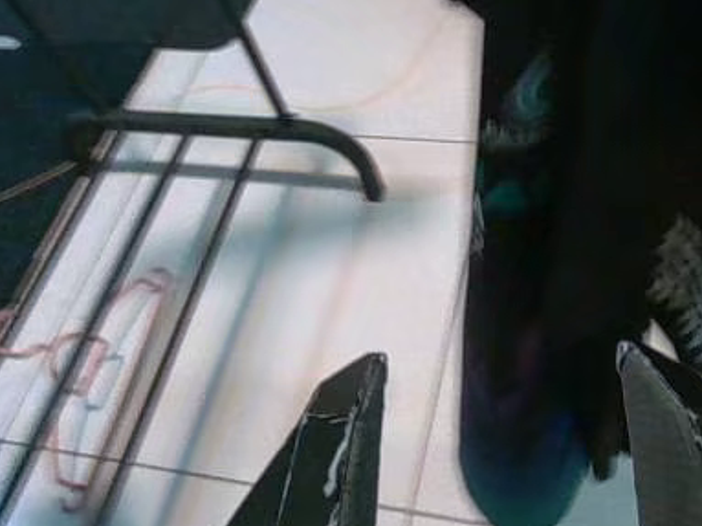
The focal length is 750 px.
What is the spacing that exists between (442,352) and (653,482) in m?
0.790

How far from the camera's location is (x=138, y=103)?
49.74 inches

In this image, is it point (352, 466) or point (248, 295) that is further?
point (248, 295)

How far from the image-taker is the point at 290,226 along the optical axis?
103.3cm

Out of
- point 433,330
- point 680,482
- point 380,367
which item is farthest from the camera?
point 433,330

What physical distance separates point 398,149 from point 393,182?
6.2cm

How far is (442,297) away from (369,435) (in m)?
0.828

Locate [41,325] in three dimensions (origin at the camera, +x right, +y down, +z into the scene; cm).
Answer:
(-40.2, 8.2, 103.9)

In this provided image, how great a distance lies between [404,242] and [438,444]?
27.8 cm

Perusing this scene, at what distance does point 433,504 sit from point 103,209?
657mm

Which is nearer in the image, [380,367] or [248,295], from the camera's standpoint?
[380,367]

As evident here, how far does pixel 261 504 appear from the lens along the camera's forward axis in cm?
8.1

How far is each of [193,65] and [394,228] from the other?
0.521 m

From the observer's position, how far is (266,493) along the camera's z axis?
3.24 inches

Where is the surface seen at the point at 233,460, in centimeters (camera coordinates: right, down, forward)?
(-12.8, 22.2, 85.9)

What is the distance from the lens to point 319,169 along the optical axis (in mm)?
1081

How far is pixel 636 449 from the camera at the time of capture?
0.101 m

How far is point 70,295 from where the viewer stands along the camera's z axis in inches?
41.70

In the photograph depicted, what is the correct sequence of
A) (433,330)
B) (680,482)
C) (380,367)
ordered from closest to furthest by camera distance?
1. (680,482)
2. (380,367)
3. (433,330)

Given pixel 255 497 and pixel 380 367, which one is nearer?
pixel 255 497

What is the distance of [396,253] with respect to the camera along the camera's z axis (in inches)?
38.07

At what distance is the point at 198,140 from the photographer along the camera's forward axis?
1170 mm

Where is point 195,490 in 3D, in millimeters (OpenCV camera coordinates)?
(-168, 251, 850)
